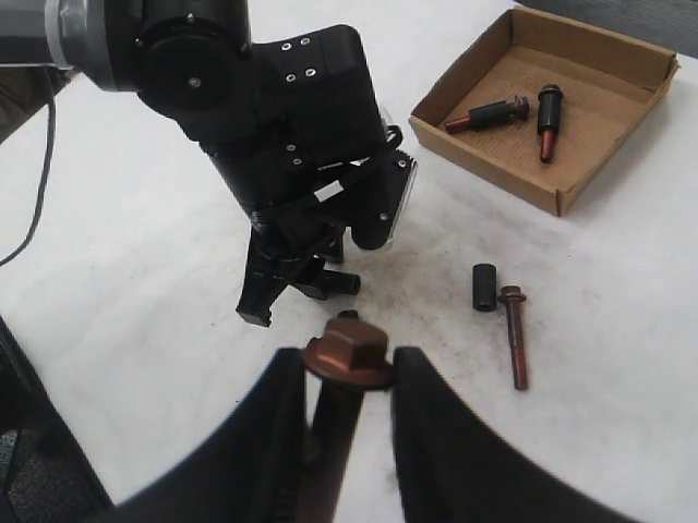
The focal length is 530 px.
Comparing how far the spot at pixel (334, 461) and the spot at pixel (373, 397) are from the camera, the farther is the spot at pixel (373, 397).
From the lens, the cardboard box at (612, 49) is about 46 cm away.
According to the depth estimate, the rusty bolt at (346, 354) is 11 cm from the camera.
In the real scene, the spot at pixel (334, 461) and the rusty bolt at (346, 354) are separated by 2 cm, point to point.
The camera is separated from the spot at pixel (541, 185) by 41 cm.
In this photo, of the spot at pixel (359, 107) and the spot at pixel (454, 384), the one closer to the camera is the spot at pixel (359, 107).
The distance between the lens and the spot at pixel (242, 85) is 27 cm.
